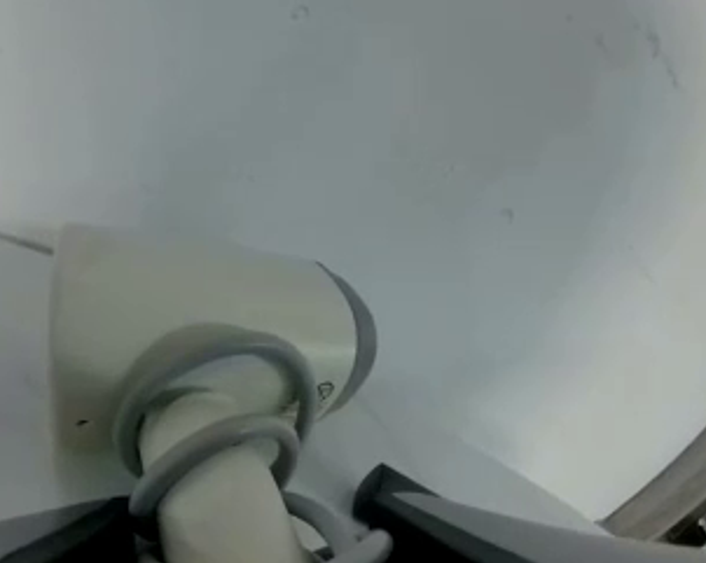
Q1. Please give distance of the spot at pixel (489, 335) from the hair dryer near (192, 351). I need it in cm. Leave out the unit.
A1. 27.5

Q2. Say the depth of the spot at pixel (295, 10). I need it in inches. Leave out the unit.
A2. 6.7

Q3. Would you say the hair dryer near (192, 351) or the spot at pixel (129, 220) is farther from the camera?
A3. spot at pixel (129, 220)

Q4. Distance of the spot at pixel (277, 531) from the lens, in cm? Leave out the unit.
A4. 8.0

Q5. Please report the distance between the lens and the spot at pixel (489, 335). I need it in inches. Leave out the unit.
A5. 12.3

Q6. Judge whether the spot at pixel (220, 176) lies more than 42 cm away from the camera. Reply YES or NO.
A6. NO

